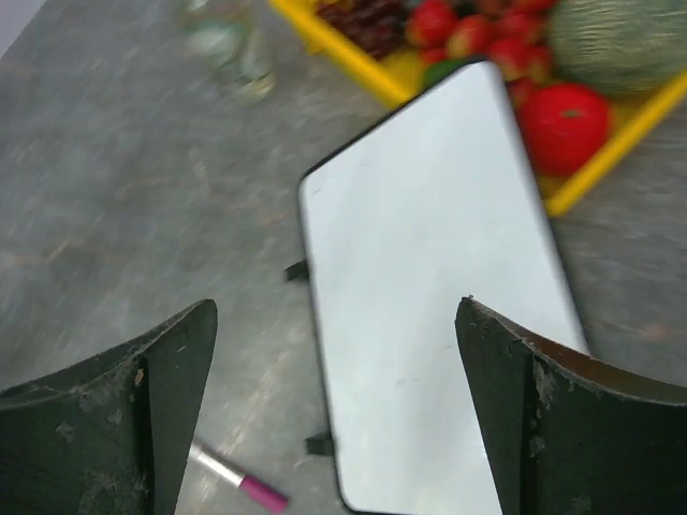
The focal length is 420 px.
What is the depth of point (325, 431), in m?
0.369
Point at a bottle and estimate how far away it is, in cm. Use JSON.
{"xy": [222, 34], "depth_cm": 38.2}
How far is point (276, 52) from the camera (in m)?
0.489
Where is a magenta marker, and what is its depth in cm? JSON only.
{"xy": [263, 494], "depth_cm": 35.6}
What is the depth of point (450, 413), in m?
0.271
